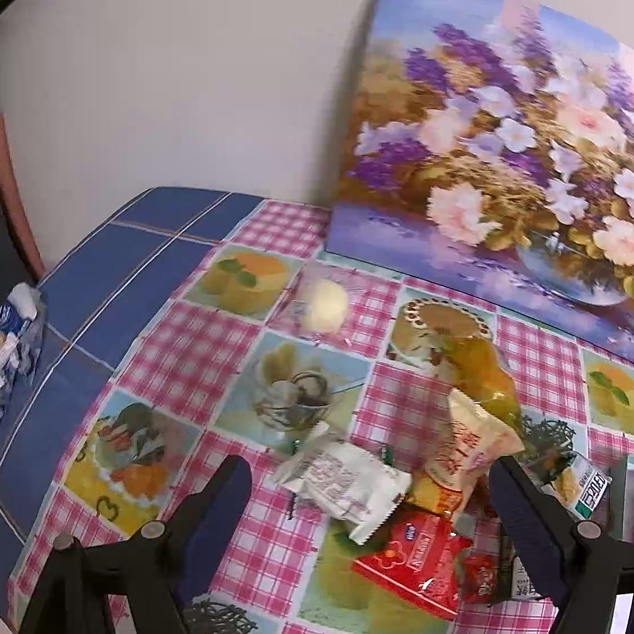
**Question:** If you nudge a selection box from the flower painting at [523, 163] to the pale round sweet on this image using arrow keys, do you press left or right?
(1) right
(2) left
**Answer:** (2)

**Question:** Which way does the pale round sweet slide in the picture if it's pulled away from the flower painting, left or right?
(1) left
(2) right
**Answer:** (1)

**Question:** If the pale round sweet is ranked as less distant from the camera than the red packet at [414, 565], is that ranking correct or wrong?
(1) correct
(2) wrong
**Answer:** (2)

**Question:** If an ultrasonic sensor beside the lens pinged both, which echo would return last: the flower painting or the red packet at [414, 565]?
(1) the red packet
(2) the flower painting
**Answer:** (2)

**Question:** If the image were cropped to keep only x >= width / 2, would the red packet at [414, 565] be cut out?
(1) no
(2) yes
**Answer:** (1)

**Question:** Working up from the photo's lower edge, would the red packet at [414, 565] be met sooner than the pale round sweet?
(1) yes
(2) no
**Answer:** (1)

